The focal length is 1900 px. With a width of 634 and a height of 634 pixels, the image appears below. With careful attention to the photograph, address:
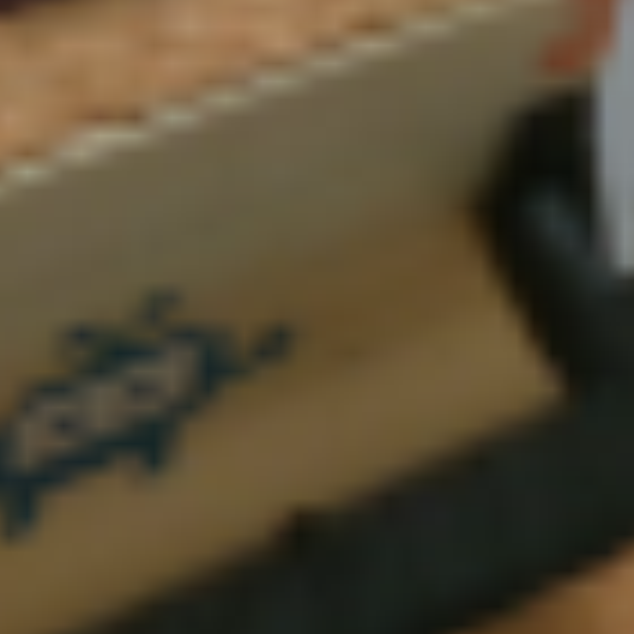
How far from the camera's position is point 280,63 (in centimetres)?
30.9

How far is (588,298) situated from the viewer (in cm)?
37.3

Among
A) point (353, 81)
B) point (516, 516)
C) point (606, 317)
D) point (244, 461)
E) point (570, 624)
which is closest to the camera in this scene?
point (353, 81)

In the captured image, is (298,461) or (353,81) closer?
(353,81)

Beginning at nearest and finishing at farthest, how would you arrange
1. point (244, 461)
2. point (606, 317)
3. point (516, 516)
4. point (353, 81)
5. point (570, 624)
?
1. point (353, 81)
2. point (516, 516)
3. point (606, 317)
4. point (244, 461)
5. point (570, 624)

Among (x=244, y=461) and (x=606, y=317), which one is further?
(x=244, y=461)

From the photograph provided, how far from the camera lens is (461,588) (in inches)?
13.33

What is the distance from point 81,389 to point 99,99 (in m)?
0.091

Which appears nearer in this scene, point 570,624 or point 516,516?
point 516,516

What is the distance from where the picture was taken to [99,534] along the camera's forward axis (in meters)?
0.438

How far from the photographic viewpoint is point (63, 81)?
0.296 m

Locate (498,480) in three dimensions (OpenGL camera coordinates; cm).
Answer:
(3.2, -2.9, -34.8)

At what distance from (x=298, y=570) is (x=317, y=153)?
7.3cm

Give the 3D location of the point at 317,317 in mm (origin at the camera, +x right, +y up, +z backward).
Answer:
(0, 0, -403)

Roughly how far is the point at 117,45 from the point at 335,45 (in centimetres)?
3.7

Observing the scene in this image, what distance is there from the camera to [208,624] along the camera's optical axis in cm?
32.4

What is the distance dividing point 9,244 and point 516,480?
0.104 metres

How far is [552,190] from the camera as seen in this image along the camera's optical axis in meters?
0.383

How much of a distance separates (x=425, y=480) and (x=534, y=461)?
0.020 m

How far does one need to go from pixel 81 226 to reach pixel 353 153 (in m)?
0.057

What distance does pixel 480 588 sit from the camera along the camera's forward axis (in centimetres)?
34.0

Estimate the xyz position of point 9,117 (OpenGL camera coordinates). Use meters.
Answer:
(-0.048, 0.031, -0.291)

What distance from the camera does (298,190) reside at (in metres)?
0.347
